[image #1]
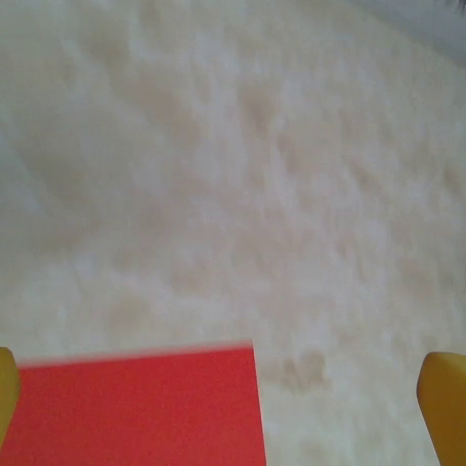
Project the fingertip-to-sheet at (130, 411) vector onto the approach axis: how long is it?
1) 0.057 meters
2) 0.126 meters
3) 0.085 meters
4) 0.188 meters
3) 0.085 meters
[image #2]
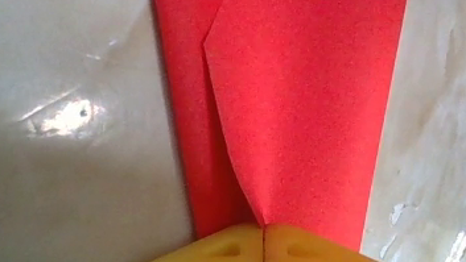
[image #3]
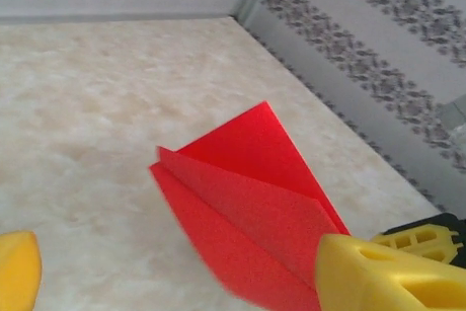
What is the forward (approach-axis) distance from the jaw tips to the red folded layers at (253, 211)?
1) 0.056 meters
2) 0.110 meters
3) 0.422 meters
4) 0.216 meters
2) 0.110 meters
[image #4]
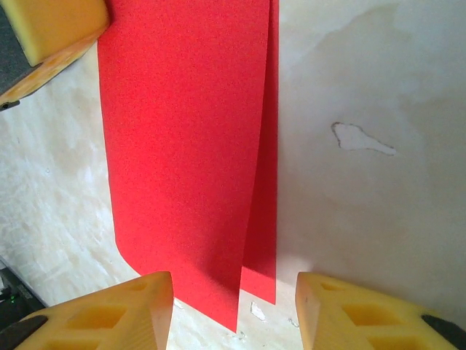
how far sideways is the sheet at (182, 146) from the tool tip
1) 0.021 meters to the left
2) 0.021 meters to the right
1) 0.021 meters to the left
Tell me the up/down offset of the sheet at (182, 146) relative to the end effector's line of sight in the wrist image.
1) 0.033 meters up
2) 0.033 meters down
1) 0.033 meters up
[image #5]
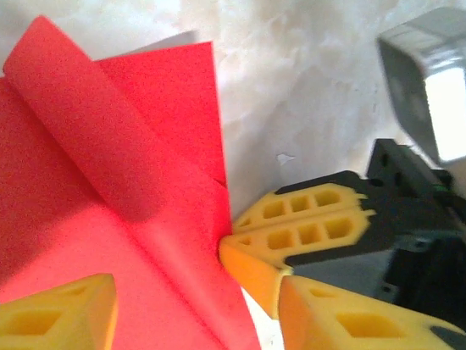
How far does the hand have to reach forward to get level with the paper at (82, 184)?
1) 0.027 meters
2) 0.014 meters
1) 0.027 meters
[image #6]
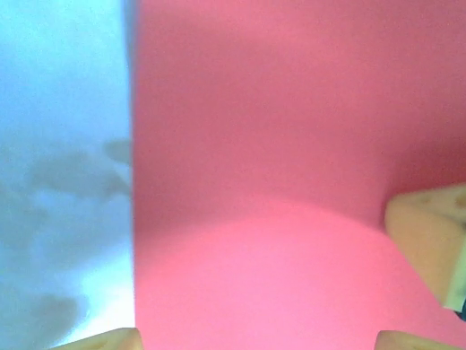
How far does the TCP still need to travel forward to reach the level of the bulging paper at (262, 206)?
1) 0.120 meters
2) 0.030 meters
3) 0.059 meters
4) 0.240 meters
3) 0.059 meters
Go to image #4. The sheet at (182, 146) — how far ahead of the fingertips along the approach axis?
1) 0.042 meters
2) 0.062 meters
1) 0.042 meters
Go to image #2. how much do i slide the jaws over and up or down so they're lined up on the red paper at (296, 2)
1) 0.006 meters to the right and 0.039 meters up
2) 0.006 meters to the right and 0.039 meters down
1) 0.006 meters to the right and 0.039 meters up
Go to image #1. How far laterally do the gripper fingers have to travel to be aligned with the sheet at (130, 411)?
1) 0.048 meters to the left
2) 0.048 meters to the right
1) 0.048 meters to the left
